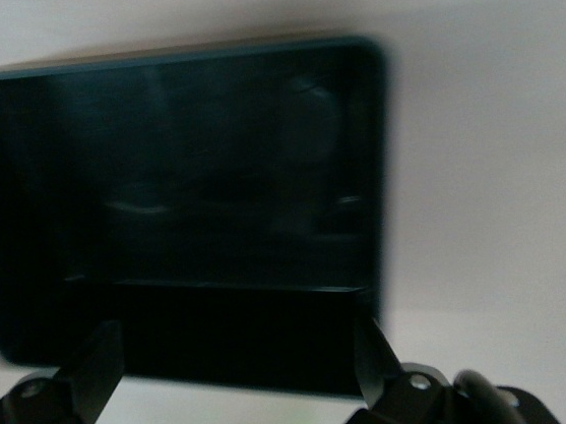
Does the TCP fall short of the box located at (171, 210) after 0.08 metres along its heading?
Yes
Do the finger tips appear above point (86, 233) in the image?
No
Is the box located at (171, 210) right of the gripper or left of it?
Left
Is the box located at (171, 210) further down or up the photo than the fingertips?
Up
